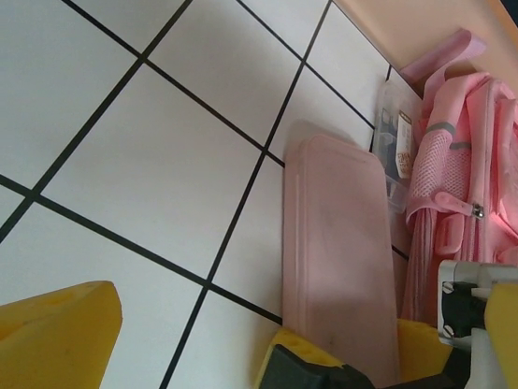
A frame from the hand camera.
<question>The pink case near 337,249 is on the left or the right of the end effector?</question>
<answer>right</answer>
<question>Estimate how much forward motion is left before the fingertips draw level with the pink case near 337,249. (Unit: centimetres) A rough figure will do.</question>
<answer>13 centimetres</answer>
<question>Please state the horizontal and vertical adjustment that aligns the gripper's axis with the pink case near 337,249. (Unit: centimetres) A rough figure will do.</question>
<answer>2 centimetres to the right and 9 centimetres down</answer>
